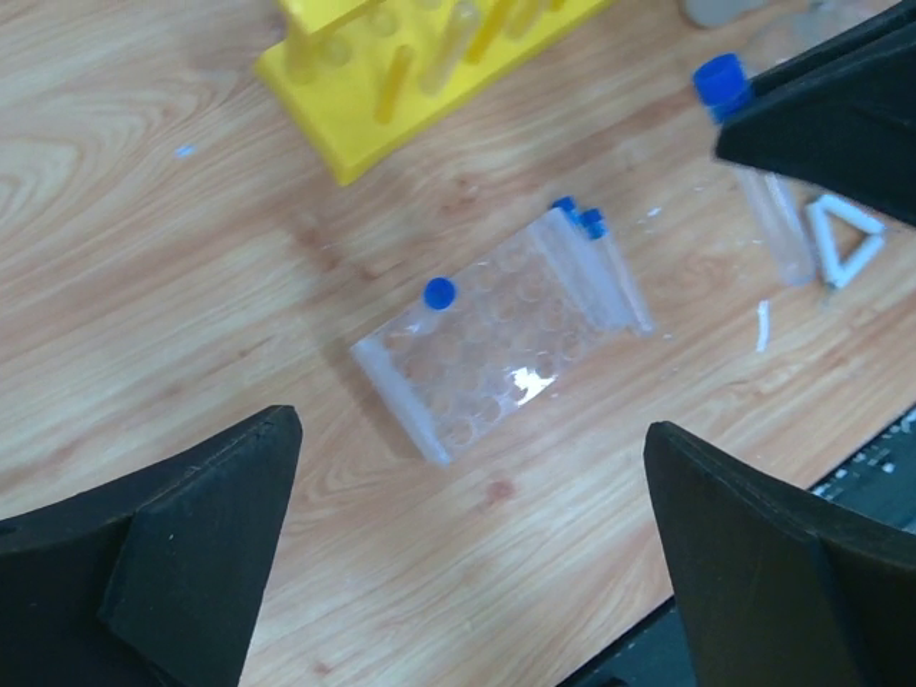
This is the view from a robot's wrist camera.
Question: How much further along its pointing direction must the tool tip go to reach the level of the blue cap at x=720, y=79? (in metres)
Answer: Still 0.08 metres.

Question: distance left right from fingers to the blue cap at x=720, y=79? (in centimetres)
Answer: Probably 6 centimetres to the right.

